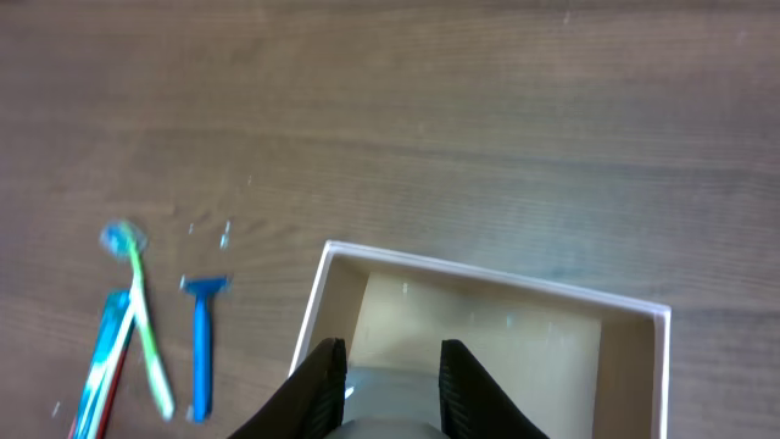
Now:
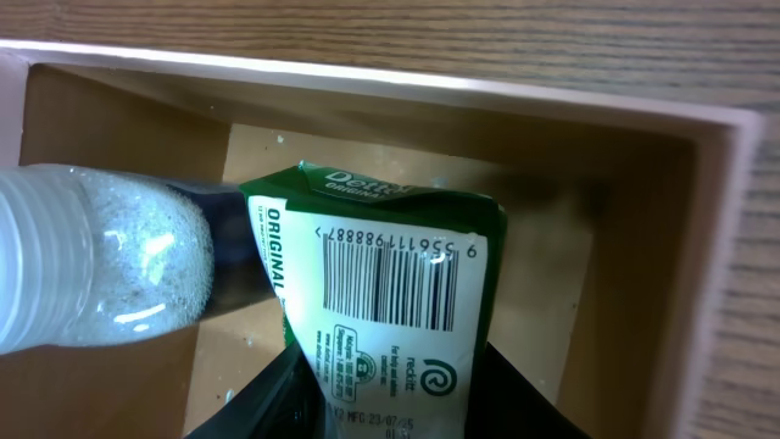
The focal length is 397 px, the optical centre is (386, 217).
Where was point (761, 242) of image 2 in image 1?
[688, 358]
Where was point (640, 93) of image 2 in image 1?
[617, 276]
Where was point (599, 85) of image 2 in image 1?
[595, 271]
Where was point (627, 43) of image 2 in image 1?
[606, 250]
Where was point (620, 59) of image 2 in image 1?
[604, 258]
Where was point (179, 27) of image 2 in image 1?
[326, 210]
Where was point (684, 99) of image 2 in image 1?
[638, 281]
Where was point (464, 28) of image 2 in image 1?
[519, 233]
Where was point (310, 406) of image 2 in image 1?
on the gripper
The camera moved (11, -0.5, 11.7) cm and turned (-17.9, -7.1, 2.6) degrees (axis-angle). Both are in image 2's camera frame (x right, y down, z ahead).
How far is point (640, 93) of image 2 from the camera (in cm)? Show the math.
In image 1: (617, 276)
Lens distortion: small
Without the rotation = (617, 276) rotated by (17.9, 7.1, -2.6) degrees = (690, 138)
Disparity in x = 690 - 640 = 50 px
Pixels from centre = 690 - 386 = 304 px
Depth = (focal length * move right - pixels from centre * move ahead) / disparity = (397 * 11 - 304 * 11.7) / 50 = (4367 - 3556.8) / 50 = 810.2 / 50 = 16.2 cm
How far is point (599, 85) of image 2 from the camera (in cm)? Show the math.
In image 1: (595, 271)
Lens distortion: small
Without the rotation = (595, 271) rotated by (17.9, 7.1, -2.6) degrees = (665, 133)
Disparity in x = 665 - 599 = 66 px
Pixels from centre = 665 - 386 = 279 px
Depth = (focal length * move right - pixels from centre * move ahead) / disparity = (397 * 11 - 279 * 11.7) / 66 = (4367 - 3264.3) / 66 = 1102.7 / 66 = 16.7 cm
